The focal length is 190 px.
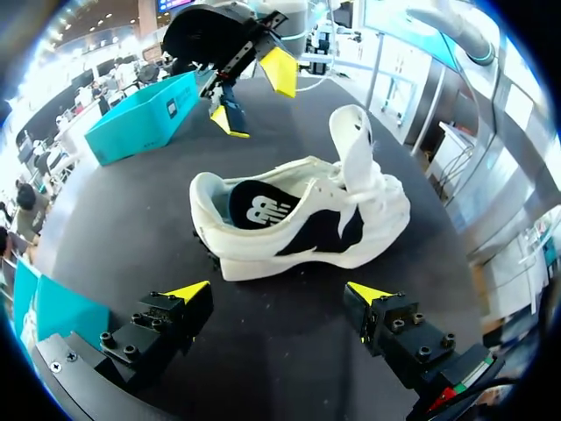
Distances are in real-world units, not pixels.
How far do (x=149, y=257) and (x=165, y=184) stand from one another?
156mm

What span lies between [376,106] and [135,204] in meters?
3.422

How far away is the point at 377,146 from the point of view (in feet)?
1.290

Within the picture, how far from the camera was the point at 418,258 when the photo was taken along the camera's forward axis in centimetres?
22.6

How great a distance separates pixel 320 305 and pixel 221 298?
0.120m

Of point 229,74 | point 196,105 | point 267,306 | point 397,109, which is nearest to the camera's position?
point 229,74

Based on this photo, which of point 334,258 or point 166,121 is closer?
point 334,258

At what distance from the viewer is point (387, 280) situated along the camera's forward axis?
212 mm

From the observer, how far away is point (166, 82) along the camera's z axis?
497mm

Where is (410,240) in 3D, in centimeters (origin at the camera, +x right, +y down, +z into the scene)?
(21.3, 4.2, 24.4)

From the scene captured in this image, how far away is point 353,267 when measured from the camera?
21.5cm

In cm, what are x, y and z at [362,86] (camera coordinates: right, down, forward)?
(181.4, -279.3, 301.8)

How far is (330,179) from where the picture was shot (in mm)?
177

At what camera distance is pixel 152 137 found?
0.373 m

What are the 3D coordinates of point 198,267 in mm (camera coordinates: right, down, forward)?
(-108, 70, 226)

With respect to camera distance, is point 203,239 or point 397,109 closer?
point 203,239

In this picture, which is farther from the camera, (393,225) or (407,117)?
(407,117)

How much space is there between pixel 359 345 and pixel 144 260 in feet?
1.059

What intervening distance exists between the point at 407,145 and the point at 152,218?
235.0 centimetres

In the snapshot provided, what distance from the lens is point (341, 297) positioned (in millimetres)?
203

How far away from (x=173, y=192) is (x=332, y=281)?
1.001 ft

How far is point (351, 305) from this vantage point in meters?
0.092

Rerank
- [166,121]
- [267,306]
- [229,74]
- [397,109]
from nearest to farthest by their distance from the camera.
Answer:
[229,74] → [267,306] → [166,121] → [397,109]
